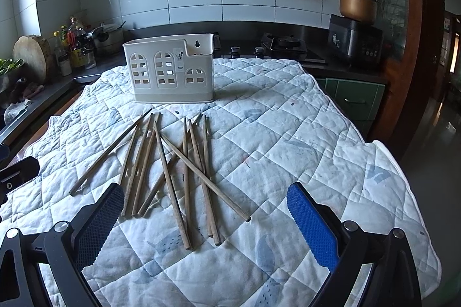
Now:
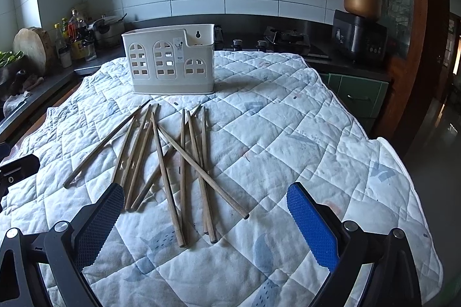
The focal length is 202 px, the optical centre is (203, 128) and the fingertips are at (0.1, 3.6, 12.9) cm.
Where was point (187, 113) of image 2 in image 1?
[188, 122]
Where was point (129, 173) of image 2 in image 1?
[135, 180]
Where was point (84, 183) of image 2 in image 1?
[90, 191]
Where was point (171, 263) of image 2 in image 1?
[178, 265]
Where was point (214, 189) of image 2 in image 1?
[217, 194]
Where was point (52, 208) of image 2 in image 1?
[59, 216]
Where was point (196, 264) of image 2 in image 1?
[202, 265]
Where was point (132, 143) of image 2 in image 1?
[136, 151]
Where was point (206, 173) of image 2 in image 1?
[208, 179]
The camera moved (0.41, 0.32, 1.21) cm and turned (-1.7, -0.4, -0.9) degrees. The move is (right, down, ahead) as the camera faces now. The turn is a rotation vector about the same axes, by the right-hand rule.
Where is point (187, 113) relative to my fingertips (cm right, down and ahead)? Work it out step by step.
In image 1: (188, 122)
Lens distortion: small
Corrected for the turn = (188, 122) rotated by (1.7, 0.4, 0.9) degrees = (190, 116)
Parallax in x = 190 − 187 = 3 px, too small to triangulate
Depth by eye ≈ 35.1 cm
Right of the camera = (x − centre x) × depth / focal length = (187 − 203) × 35.1 / 202 = -2.8 cm
Down from the camera = (y − centre y) × depth / focal length = (113 − 128) × 35.1 / 202 = -2.6 cm
From the fingertips = (right, down, depth) − fingertips = (-2.8, -2.6, 35.1) − (0.1, 3.6, 12.9) = (-2.9, -6.2, 22.2) cm
Is that point where the fingertips would close? no
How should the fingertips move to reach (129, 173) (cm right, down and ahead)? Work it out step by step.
In image 1: (135, 180)
Lens distortion: small
Corrected for the turn = (135, 180) rotated by (1.7, 0.4, 0.9) degrees = (136, 172)
Parallax in x = 136 − 129 = 7 px, too small to triangulate
Depth by eye ≈ 25.3 cm
Right of the camera ≈ -9.8 cm
Down from the camera ≈ 6.0 cm
From the fingertips = (right, down, depth) − fingertips = (-9.8, 6.0, 25.3) − (0.1, 3.6, 12.9) = (-9.9, 2.4, 12.4) cm
Is that point where the fingertips would close? no
